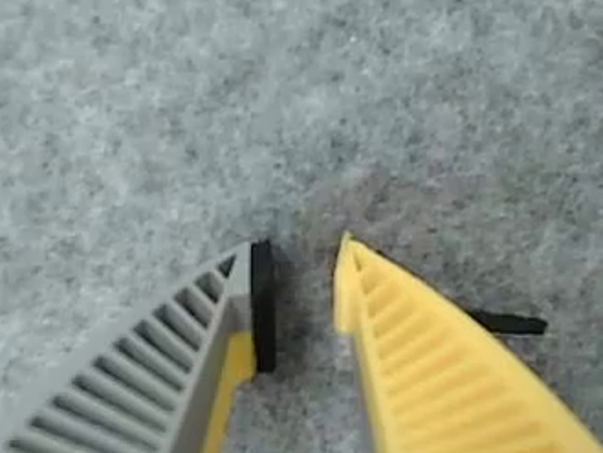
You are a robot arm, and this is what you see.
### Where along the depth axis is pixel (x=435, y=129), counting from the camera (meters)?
0.116 meters

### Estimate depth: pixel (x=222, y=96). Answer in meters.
0.114 meters

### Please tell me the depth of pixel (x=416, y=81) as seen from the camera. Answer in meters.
0.114 meters

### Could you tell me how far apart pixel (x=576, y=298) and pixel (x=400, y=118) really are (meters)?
0.037 meters

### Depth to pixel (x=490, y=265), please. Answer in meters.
0.121 meters

